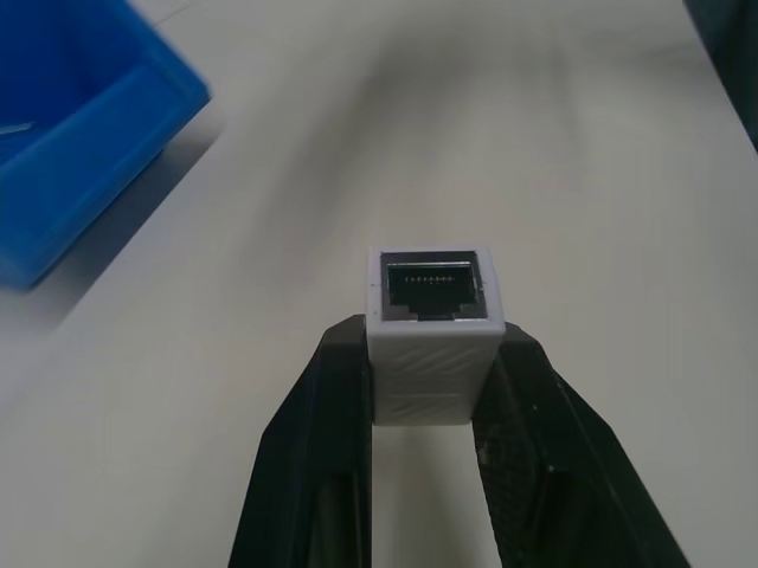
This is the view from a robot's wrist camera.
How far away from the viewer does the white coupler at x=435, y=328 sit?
72 mm
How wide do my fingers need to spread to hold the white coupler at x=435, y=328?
21 mm
